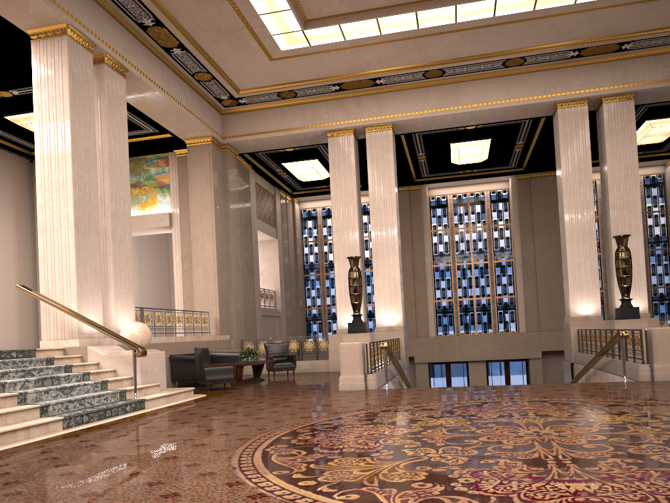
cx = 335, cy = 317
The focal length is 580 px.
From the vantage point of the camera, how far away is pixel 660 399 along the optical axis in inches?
265

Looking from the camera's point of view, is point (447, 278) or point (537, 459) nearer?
point (537, 459)

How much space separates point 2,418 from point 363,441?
4.01 m

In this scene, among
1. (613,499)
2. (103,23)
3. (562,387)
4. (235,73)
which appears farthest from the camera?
(235,73)

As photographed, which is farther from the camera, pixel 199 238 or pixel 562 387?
pixel 199 238

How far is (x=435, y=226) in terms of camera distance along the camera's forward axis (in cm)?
2196

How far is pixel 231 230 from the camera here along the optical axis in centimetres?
1591

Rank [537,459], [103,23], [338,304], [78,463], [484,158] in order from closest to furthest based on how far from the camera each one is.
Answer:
[537,459], [78,463], [103,23], [338,304], [484,158]

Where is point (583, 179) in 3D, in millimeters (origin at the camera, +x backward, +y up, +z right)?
(-13967, 3339, 6016)

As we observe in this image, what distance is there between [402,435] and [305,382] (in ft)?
21.9

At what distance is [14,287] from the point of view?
15.7 m

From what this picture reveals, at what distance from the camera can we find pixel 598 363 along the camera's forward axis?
37.3 feet

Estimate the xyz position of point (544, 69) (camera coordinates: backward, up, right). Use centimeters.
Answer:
(-1404, 603, 511)

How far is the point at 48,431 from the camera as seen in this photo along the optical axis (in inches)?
255

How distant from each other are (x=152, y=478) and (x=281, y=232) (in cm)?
1746

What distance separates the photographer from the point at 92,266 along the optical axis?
998 cm

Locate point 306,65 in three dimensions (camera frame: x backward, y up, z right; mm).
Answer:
(-13563, 5937, -670)

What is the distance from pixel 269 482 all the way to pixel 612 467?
2.22 metres

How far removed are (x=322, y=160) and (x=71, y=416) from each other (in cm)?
1335

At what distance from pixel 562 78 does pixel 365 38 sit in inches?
199

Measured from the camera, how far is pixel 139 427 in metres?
6.61

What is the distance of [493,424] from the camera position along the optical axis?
5.65 metres

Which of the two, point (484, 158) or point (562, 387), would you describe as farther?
point (484, 158)
